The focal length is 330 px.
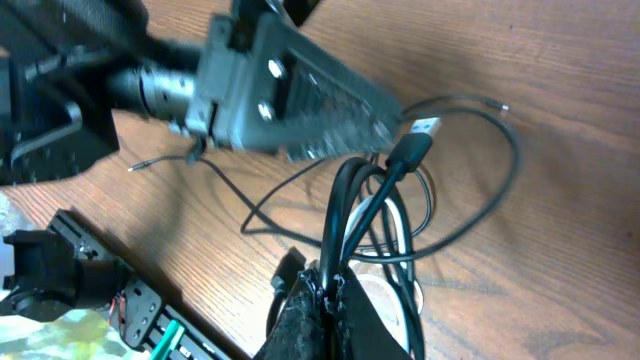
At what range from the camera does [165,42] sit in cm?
19.8

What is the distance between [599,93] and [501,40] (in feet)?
0.404

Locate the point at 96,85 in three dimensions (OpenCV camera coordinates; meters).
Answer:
(-0.135, -0.057, 0.197)

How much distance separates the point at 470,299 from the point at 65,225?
0.608m

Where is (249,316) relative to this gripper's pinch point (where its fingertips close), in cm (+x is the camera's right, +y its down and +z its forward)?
(-8.3, 13.5, 30.4)

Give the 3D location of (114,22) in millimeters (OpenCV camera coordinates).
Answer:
(-105, -81, 166)

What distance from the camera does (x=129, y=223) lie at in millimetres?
514

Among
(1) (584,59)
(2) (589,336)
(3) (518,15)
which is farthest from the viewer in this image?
(3) (518,15)

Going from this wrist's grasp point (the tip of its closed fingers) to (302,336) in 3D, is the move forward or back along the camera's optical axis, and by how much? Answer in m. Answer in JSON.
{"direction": "back", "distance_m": 0.032}

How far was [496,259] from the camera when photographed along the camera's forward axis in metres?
0.329

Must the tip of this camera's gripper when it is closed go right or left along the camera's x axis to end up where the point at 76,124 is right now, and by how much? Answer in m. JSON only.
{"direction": "left", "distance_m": 0.140}

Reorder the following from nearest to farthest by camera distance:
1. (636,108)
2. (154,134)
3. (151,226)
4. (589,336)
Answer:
(589,336) → (636,108) → (151,226) → (154,134)

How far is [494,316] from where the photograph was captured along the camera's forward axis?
0.314 m

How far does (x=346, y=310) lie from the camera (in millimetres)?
69

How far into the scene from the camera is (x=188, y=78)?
7.23 inches

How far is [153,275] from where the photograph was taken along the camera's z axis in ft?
1.529

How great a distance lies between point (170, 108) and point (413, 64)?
342 millimetres

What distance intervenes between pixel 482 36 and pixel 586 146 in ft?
0.598

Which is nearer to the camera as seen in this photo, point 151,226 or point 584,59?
point 584,59

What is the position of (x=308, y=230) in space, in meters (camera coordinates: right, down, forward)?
(-0.011, 0.065, 0.409)

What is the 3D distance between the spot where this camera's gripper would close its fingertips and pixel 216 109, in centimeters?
11.1

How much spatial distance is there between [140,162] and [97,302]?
0.763 ft

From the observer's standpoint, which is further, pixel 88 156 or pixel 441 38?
pixel 441 38

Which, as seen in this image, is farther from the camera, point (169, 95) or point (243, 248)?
point (243, 248)

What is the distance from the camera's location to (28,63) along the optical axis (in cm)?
16.9

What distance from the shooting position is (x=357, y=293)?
0.074 metres

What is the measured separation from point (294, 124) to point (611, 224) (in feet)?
1.093
